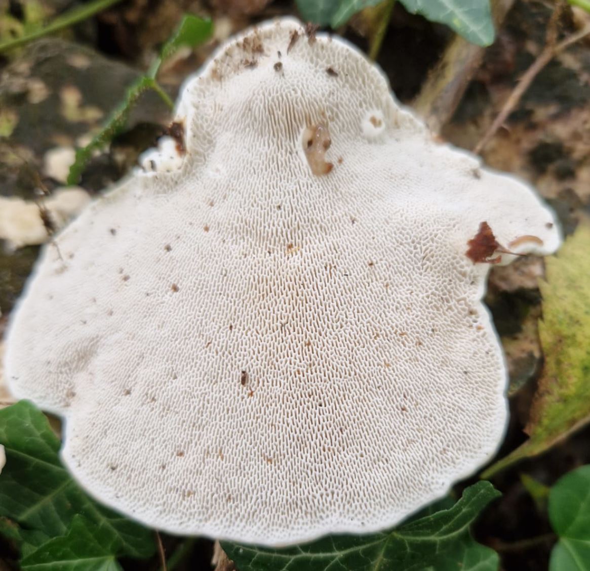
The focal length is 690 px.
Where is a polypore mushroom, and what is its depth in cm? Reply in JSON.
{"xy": [278, 307], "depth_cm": 15.3}
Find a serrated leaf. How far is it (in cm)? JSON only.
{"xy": [120, 114], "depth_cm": 18.5}
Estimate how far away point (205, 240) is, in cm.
16.1
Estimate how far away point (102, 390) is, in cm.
15.8
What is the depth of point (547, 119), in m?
0.210
